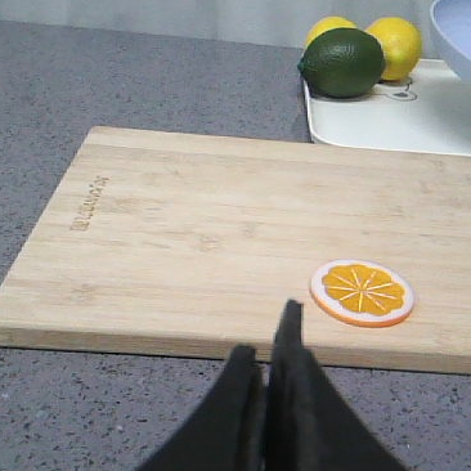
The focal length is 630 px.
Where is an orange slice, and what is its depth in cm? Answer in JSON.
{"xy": [363, 294], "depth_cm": 34.9}
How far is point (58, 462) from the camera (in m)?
0.267
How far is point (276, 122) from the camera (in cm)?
59.0
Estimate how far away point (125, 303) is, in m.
0.332
